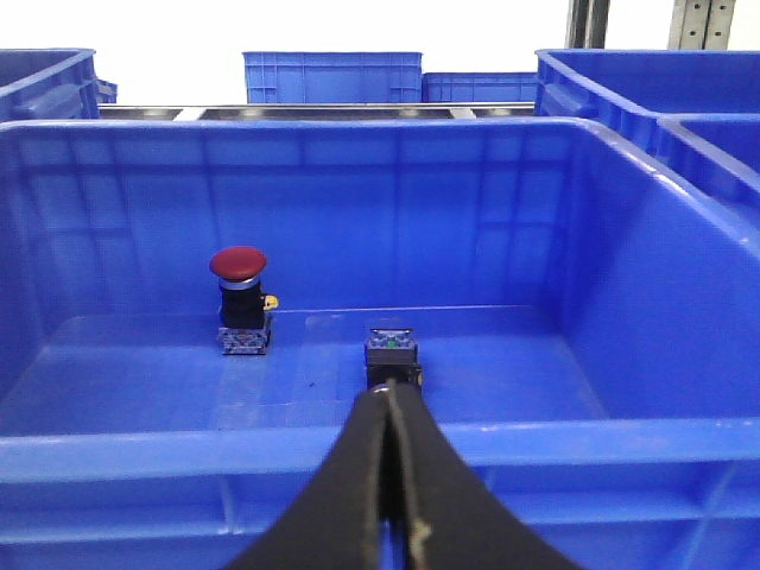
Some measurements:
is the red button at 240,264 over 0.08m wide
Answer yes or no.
no
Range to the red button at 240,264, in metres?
That's 0.396m.
